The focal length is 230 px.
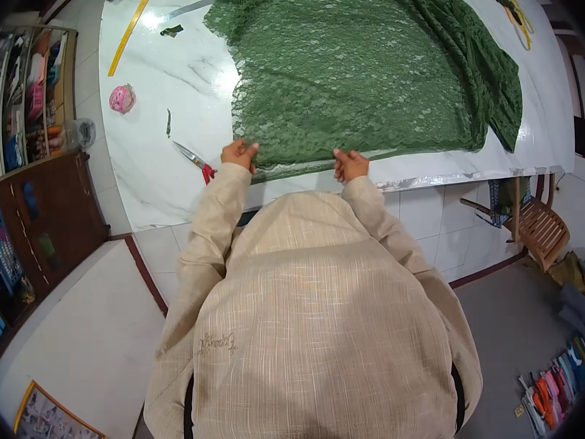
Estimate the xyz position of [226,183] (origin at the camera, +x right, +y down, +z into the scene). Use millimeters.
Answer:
(-122, -67, 403)

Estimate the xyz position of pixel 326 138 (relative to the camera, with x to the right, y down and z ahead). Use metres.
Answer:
(0.081, -0.189, 0.496)

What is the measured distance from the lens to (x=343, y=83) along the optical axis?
1.485 feet

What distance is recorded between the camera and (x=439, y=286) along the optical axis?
288mm

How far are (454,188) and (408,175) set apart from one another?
1.166 m

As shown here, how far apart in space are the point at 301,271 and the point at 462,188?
1.655 metres

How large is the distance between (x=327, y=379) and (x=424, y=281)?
0.260m

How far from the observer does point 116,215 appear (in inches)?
55.00

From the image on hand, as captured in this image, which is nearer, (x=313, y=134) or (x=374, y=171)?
(x=313, y=134)

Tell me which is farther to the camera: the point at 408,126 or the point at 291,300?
the point at 408,126

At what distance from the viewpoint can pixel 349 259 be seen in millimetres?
233

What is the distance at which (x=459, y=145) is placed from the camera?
500mm

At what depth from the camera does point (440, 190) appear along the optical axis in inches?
49.58

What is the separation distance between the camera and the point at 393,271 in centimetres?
22.0

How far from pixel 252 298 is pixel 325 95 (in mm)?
463

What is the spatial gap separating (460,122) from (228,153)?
652 mm

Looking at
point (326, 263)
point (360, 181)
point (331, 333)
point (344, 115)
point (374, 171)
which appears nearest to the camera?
point (331, 333)

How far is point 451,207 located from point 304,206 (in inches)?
60.90

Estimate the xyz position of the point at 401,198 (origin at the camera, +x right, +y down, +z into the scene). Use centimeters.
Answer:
(71.2, -13.4, 134.8)

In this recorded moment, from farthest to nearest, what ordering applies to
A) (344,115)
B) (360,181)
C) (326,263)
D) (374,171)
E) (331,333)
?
1. (374,171)
2. (344,115)
3. (360,181)
4. (326,263)
5. (331,333)

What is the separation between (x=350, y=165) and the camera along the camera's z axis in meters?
0.445

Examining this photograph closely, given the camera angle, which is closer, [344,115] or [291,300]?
[291,300]

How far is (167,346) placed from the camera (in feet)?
0.638
